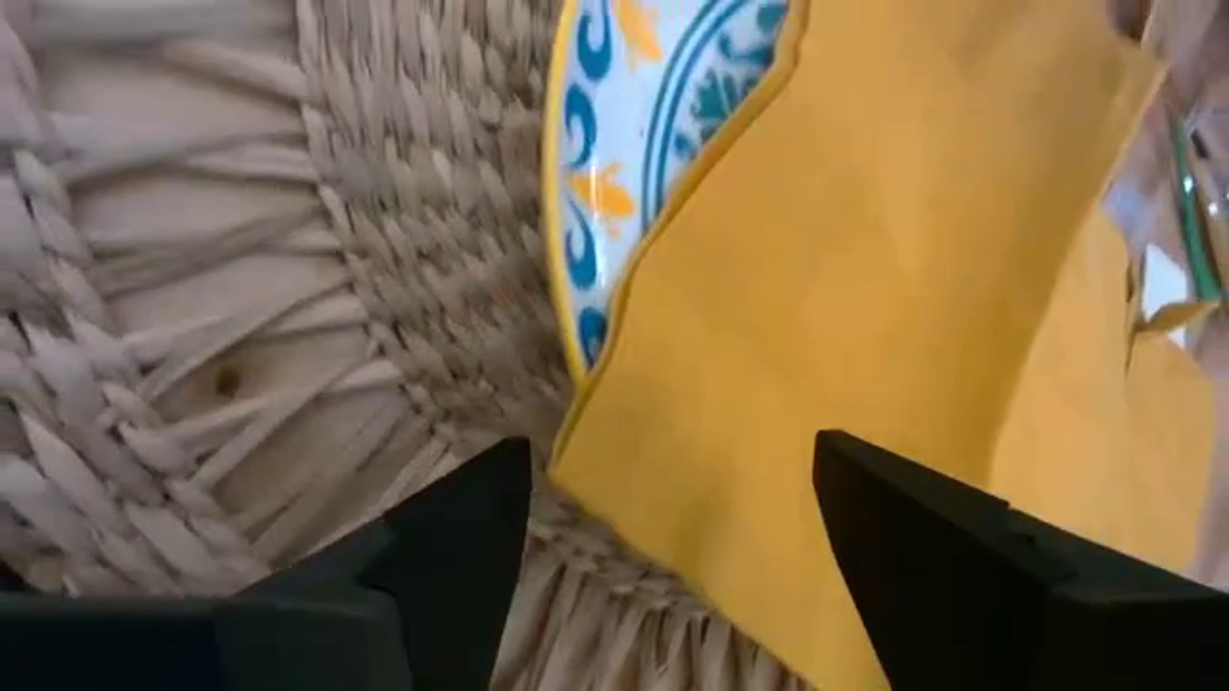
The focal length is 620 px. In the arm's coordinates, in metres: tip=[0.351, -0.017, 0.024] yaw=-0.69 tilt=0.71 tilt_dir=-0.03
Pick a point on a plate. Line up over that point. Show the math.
Plate: at (659, 60)
Going straight down, the gripper lands at: (639, 454)
Error right in the image ≈ 0.005 m
Error up in the image ≈ 0.080 m
Image right, in the arm's axes = (cos(yaw), sin(yaw)) = (cos(-0.69), sin(-0.69)) = (0.771, -0.637)
Image up, in the arm's axes = (-sin(yaw), cos(yaw)) = (0.637, 0.771)
Move = error right × image right + error up × image up = 0.005 × (0.771, -0.637) + 0.080 × (0.637, 0.771) = (0.055, 0.058) m
Target = tip + move = (0.351, -0.017) + (0.055, 0.058) = (0.406, 0.041) m
Distance to move = √(0.055² + 0.058²) = 0.080 m
Lined up before the move (within 0.02 m)? 0.080 ≥ 0.02, so no
